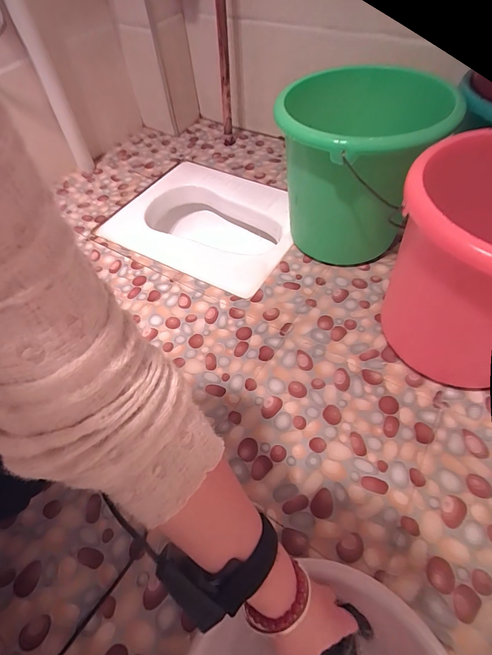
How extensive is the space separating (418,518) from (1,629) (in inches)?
22.85

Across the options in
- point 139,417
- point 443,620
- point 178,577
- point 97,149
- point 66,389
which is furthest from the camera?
point 97,149

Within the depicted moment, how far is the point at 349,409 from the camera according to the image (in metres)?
0.56

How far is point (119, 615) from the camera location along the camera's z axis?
42.2cm

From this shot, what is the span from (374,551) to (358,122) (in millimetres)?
815

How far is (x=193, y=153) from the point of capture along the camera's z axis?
3.638 feet

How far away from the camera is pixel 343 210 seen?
631 millimetres

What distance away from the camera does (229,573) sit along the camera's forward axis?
0.819 feet

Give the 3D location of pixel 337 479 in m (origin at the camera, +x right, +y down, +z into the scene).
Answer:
(0.142, 0.236, 0.502)

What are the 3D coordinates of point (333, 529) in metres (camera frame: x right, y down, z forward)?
(0.126, 0.289, 0.462)

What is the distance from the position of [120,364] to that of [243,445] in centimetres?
40.2

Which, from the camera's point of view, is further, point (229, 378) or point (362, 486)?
point (229, 378)

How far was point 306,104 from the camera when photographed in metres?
0.65

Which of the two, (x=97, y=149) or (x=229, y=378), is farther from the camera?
(x=97, y=149)

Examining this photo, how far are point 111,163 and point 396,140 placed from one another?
3.210 ft

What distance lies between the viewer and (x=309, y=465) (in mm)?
517

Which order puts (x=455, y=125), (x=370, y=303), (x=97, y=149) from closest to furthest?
(x=455, y=125)
(x=370, y=303)
(x=97, y=149)

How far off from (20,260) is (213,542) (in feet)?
0.76

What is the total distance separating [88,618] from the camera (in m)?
0.42

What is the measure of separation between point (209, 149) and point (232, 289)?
2.070 feet

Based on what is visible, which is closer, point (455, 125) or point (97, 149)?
point (455, 125)

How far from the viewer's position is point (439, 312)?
475 mm

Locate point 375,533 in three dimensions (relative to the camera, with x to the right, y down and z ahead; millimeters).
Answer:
(182, 289, 454)
